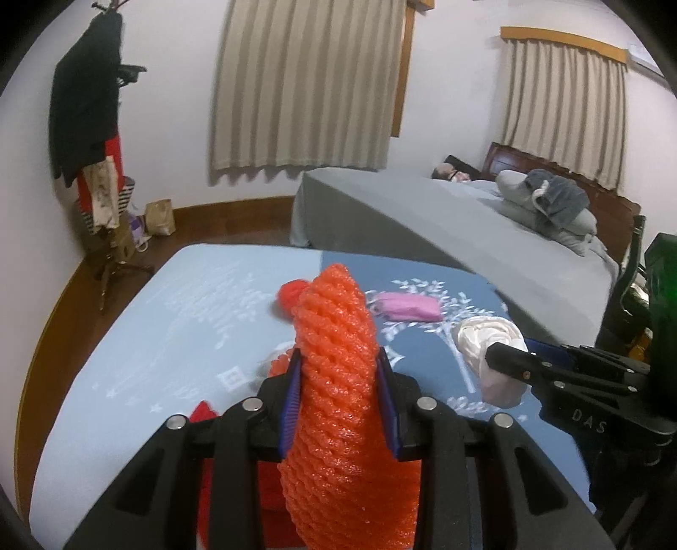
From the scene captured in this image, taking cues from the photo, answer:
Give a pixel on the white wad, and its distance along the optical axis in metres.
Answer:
(487,343), 0.159 metres

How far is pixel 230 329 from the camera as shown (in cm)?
27.8

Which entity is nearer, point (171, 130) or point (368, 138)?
point (171, 130)

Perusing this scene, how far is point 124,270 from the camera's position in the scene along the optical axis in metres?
1.16

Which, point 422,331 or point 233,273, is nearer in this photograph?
point 422,331

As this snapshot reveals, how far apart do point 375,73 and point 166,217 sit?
6.797ft

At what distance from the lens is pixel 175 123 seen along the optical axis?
4.246 ft

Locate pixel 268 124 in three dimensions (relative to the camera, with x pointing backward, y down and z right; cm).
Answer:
(-160.4, -122.0, -51.5)

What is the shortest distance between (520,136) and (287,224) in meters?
2.48

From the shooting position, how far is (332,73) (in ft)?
5.02

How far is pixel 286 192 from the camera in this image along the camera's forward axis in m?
2.05

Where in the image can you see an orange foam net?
[343,389]

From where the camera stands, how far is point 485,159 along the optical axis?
7.623 feet

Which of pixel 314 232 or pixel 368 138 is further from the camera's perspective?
pixel 368 138

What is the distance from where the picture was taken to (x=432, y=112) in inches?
86.66

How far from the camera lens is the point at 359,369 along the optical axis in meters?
0.10

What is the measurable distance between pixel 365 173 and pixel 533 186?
1.09m

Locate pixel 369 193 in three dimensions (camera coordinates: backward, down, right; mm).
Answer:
(-1131, -434, 144)

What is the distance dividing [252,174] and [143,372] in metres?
1.95
